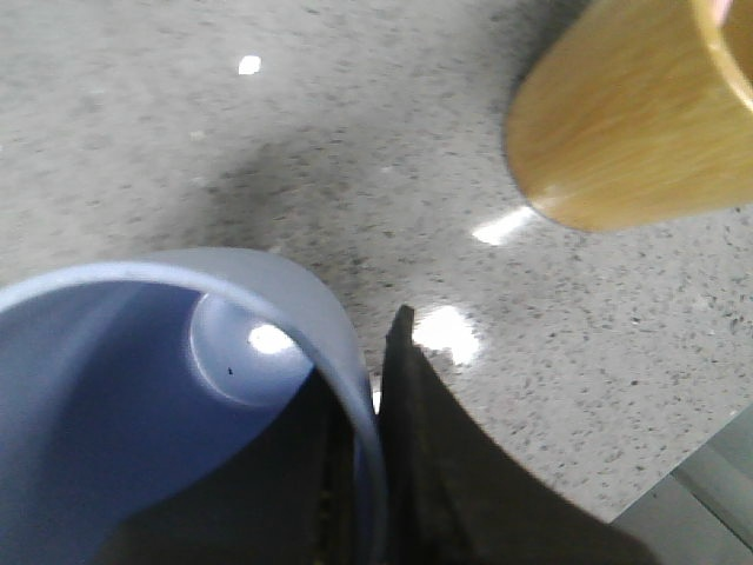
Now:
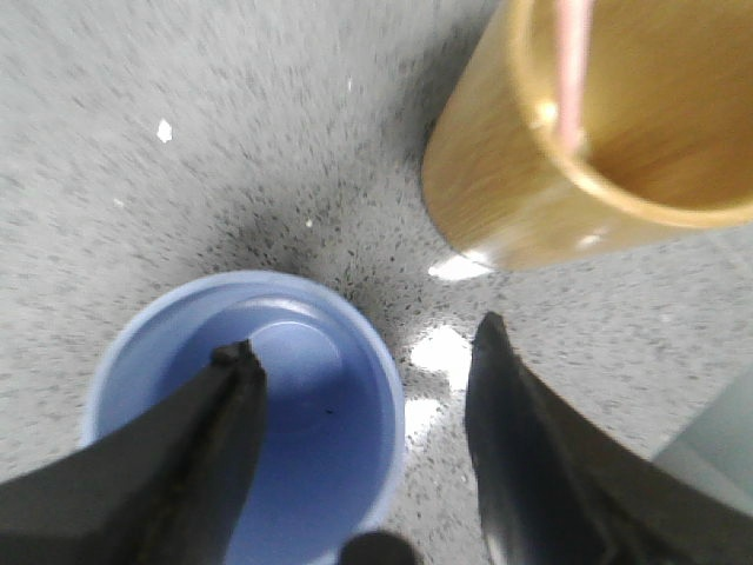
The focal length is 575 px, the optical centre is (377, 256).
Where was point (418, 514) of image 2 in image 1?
hidden
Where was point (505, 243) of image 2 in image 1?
[606, 195]
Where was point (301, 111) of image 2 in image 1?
[385, 53]
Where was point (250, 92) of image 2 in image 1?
[333, 30]
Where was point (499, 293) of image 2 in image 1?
[575, 254]
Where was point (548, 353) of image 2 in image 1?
[620, 318]
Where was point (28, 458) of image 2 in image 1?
hidden
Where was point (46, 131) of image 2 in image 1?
[124, 56]
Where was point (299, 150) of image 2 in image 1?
[380, 93]
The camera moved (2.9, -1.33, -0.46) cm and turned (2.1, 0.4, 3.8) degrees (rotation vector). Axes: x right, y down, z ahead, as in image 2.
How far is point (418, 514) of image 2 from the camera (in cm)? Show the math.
Match in image 1: hidden, so can't triangulate
Depth ≈ 24.2 cm
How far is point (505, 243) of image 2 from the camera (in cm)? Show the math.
Match in image 1: (606, 195)
Lens distortion: small
With the camera's turn undone = (606, 195) rotated by (-2.1, -0.4, -3.8) degrees = (597, 202)
Disparity in x = 597 − 505 = 92 px
Pixels from centre = 597 − 377 = 220 px
Depth = (focal length × move right − pixels from centre × move ahead) ÷ disparity = (575 × 2.9 − 220 × (-0.46)) ÷ 92 = (1667.5 − (-101.2)) ÷ 92 = 1768.7 ÷ 92 = 19.2 cm
